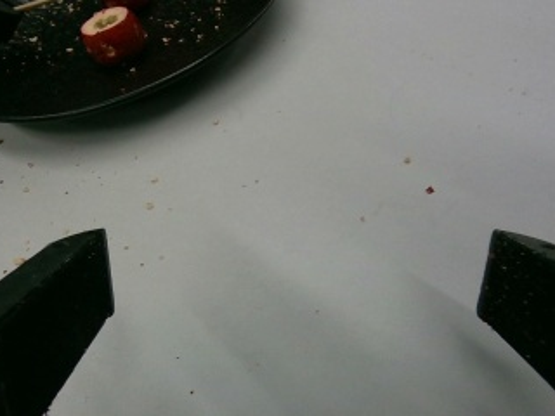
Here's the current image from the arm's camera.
The plate at column 179, row 59 lies at a distance from point column 517, row 326 of about 16.5 cm.
The estimated depth of the plate at column 179, row 59 from the camera is 17.5 cm.
A string stretched from point column 113, row 366 to point column 91, row 155 would measure 10.1 cm.
The distance between the camera and point column 385, row 87 comes out to 16.9 cm.
In the real scene, point column 243, row 181 and point column 437, row 245 are separated by 7.4 cm, point to point.
